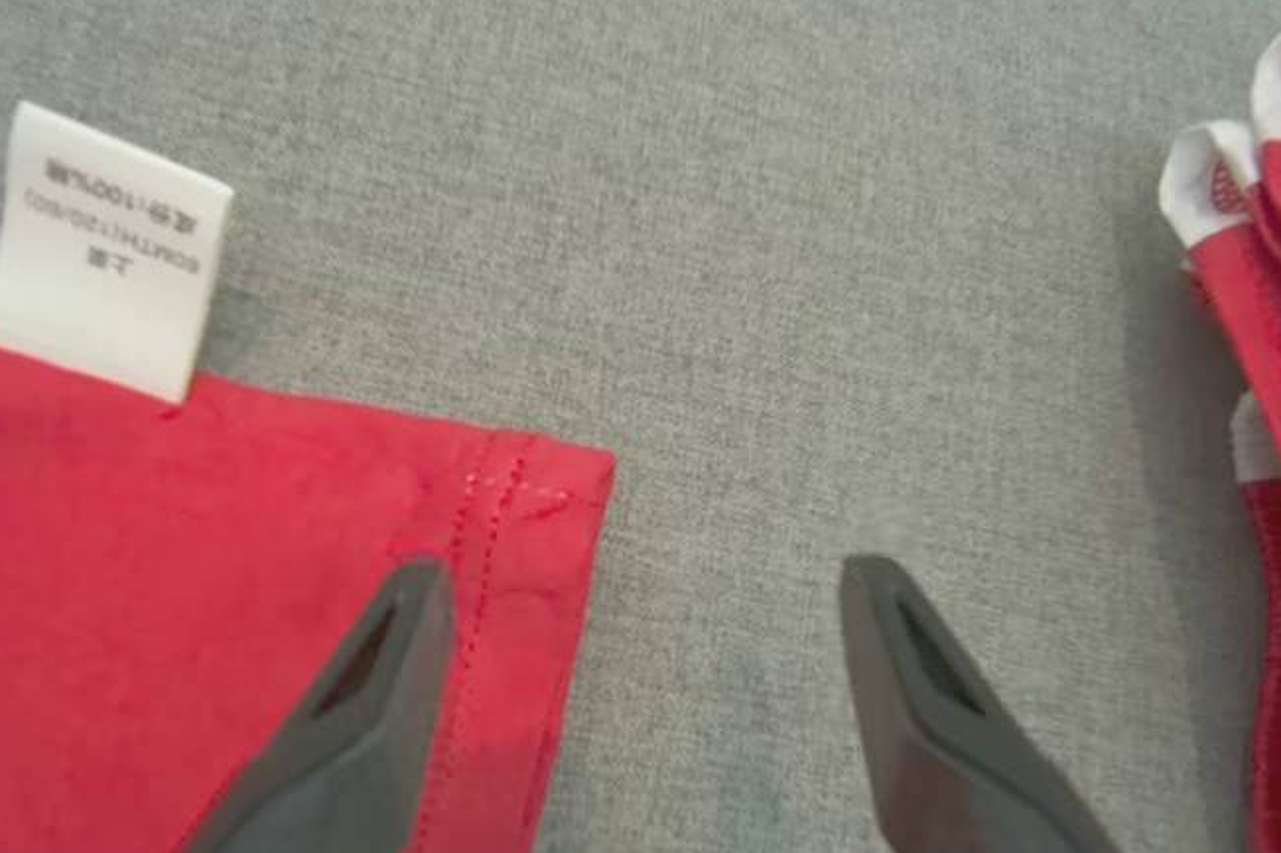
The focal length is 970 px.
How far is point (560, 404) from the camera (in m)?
0.152
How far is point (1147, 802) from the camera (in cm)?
16.1
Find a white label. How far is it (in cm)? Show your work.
Pixel: (105, 253)
Edge pixels: (0, 220), (214, 289)
Size in pixels = sqrt((214 - 0)^2 + (289 - 220)^2) = 225 px
Physical size: about 2.7 cm
Depth = focal length * physical size / size in pixels = 970 * 2.7 / 225 = 11.6 cm
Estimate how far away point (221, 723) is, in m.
0.128
